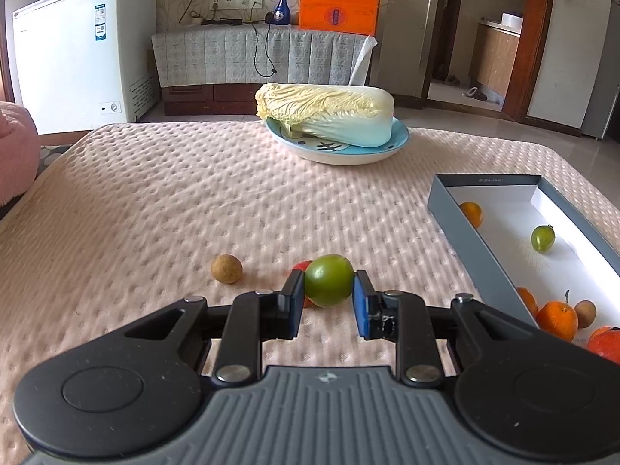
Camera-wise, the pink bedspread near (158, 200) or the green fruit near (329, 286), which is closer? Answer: That would be the green fruit.
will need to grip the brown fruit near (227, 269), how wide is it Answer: Around 1.0 in across.
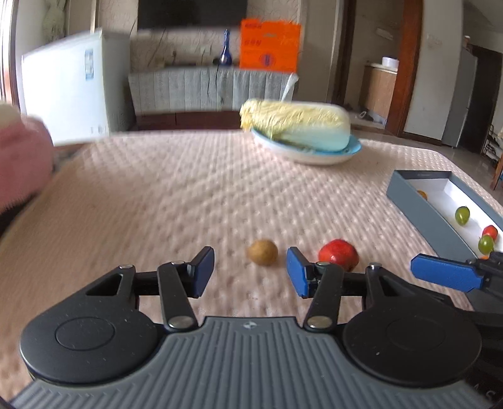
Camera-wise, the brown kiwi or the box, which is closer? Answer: That would be the brown kiwi.
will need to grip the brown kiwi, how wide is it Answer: Around 1.1 in across.
